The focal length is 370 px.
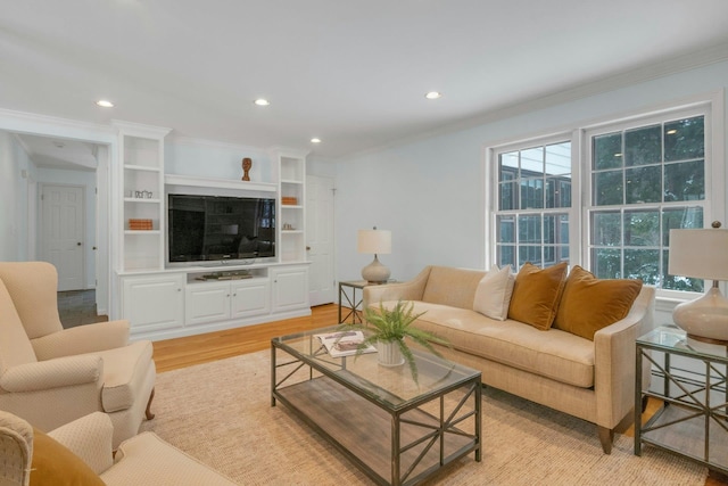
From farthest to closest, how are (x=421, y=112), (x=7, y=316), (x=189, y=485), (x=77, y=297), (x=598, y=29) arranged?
(x=77, y=297) > (x=421, y=112) > (x=598, y=29) > (x=7, y=316) > (x=189, y=485)

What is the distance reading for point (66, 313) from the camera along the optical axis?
526 centimetres

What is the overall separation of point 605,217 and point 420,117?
76.3 inches

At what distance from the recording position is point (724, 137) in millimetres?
2402

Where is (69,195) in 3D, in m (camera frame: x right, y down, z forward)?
(-5.79, -0.94, 7.21)

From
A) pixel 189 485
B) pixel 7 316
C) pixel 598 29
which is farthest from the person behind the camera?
pixel 598 29

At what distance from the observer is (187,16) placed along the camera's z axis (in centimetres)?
203

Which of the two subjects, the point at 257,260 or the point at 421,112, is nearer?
the point at 421,112

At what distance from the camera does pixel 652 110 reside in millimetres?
2705

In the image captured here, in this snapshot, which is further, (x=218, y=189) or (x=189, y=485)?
(x=218, y=189)

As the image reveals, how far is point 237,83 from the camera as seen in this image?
9.58ft

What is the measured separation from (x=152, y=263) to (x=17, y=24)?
2.80 meters

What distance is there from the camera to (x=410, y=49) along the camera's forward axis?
2391mm

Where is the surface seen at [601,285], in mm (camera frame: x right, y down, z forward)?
(1558, 277, 2406)

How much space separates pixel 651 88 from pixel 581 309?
175 cm

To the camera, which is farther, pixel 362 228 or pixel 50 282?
pixel 362 228

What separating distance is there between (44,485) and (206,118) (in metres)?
3.76

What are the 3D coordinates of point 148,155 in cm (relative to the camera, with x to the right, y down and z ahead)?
(-254, -103, 431)

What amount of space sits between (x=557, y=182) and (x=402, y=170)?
190cm

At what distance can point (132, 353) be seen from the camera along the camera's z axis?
215cm

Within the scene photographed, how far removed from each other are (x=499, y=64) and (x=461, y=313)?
191 cm

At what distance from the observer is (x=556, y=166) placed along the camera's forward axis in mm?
3344

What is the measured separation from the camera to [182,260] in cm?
439
